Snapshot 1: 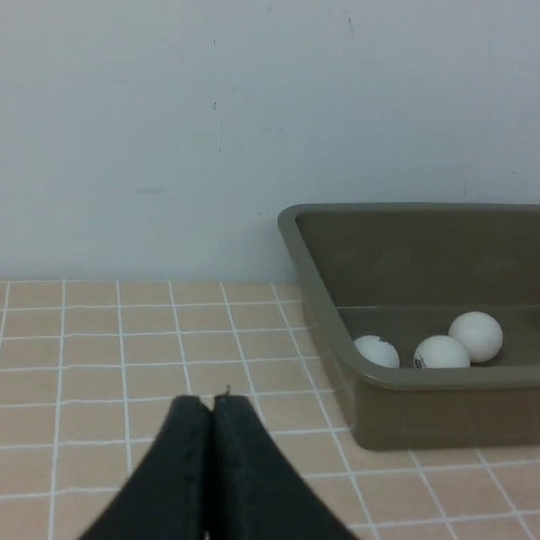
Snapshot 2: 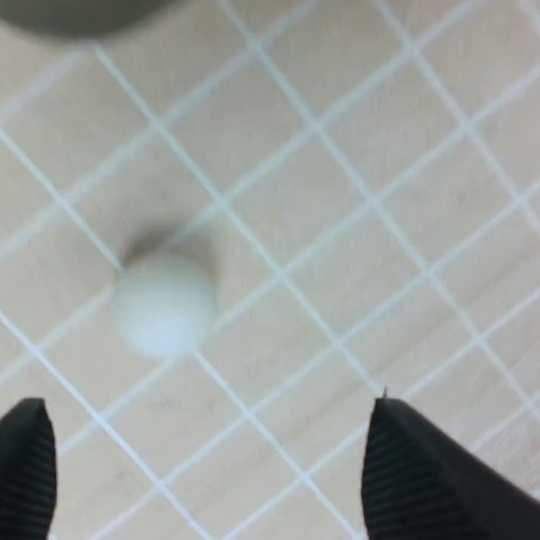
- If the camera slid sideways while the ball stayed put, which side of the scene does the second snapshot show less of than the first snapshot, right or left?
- left
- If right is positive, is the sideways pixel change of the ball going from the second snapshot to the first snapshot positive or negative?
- positive
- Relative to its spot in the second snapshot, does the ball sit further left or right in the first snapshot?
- right
